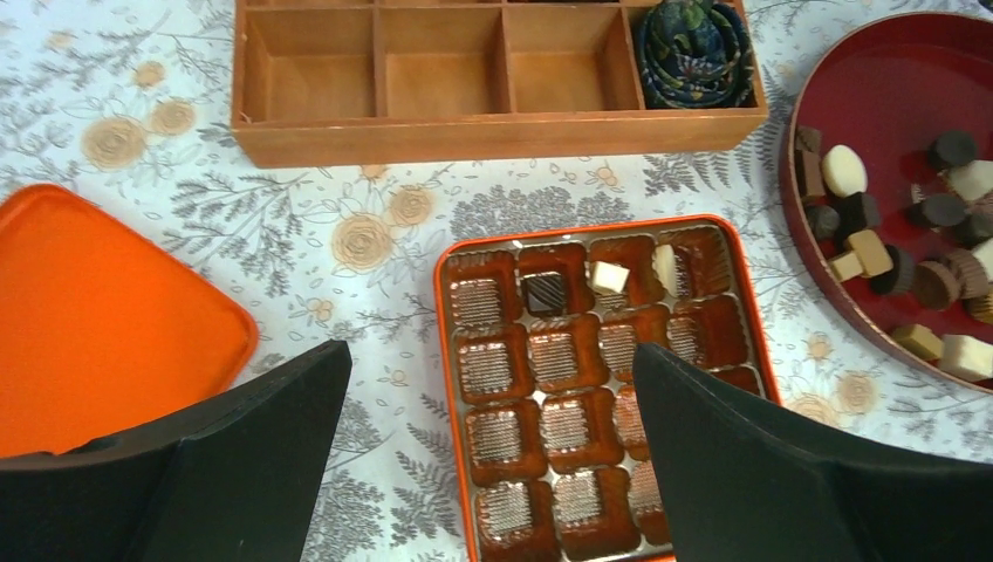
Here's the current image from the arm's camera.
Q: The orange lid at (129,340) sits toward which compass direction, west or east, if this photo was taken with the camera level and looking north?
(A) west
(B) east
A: (A) west
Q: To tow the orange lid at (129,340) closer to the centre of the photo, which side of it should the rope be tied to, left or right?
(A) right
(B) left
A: (A) right
